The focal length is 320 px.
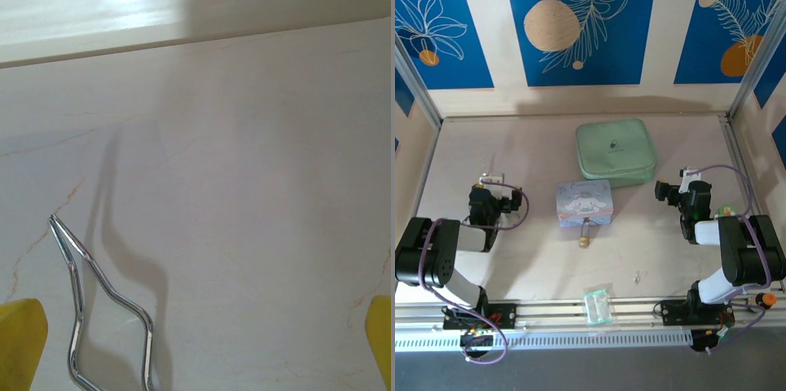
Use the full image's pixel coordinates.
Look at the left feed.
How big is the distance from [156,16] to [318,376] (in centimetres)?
40.5

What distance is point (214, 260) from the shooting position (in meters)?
0.185

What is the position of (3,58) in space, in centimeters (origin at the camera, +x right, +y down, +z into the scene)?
(-25.0, -17.9, 41.5)

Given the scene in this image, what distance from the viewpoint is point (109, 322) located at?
6.56 inches

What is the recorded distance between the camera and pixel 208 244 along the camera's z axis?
0.193m

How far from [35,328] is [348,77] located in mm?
319

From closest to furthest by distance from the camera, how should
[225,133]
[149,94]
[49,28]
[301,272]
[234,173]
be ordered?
[301,272]
[234,173]
[225,133]
[149,94]
[49,28]

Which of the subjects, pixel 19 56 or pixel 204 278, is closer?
pixel 204 278

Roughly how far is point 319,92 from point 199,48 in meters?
0.158

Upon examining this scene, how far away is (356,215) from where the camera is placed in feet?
0.636

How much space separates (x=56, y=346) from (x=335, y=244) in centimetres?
15.9

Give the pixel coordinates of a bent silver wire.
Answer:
[79, 317]

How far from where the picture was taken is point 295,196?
0.209 metres

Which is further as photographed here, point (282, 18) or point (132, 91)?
point (282, 18)

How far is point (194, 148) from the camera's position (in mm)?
252

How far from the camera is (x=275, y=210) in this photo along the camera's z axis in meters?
0.204

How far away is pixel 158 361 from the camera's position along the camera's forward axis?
0.152 m

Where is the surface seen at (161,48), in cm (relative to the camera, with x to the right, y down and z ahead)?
(-4.2, -17.7, 38.3)
